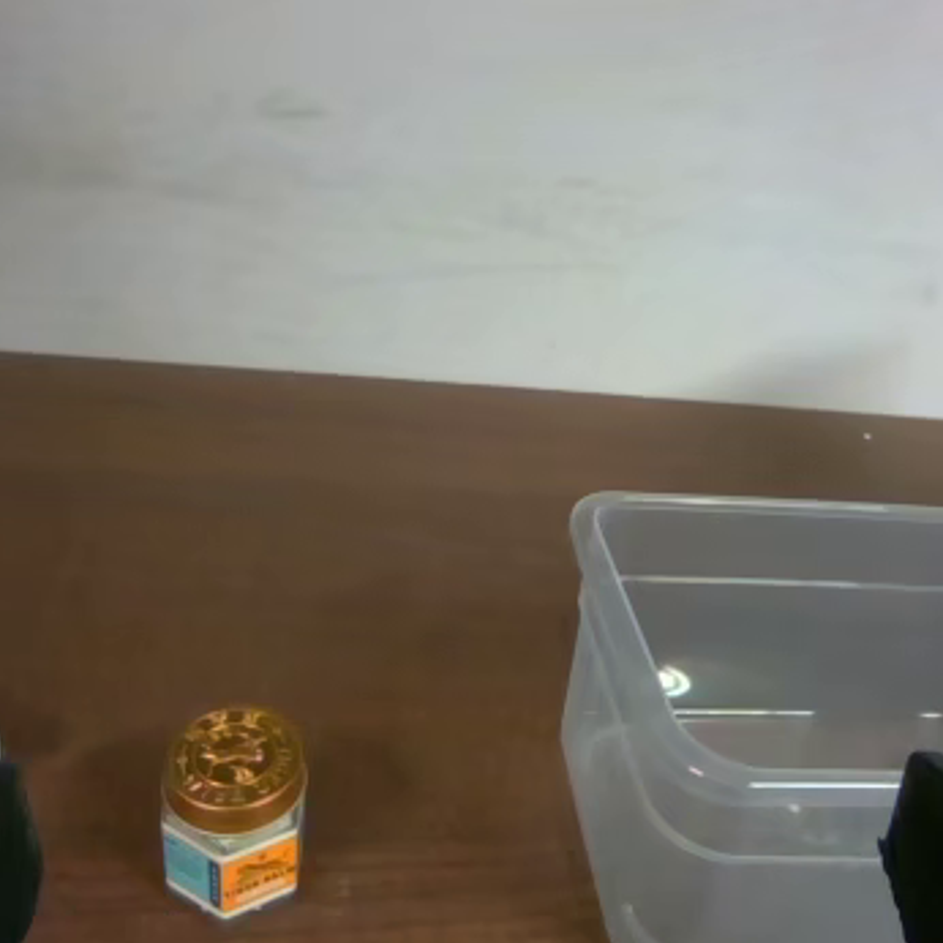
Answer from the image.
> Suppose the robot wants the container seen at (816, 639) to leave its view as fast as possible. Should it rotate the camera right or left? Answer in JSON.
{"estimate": "left"}
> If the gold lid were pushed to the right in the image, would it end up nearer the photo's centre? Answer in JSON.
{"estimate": "yes"}
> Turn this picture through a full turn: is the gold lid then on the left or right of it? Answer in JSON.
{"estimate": "left"}
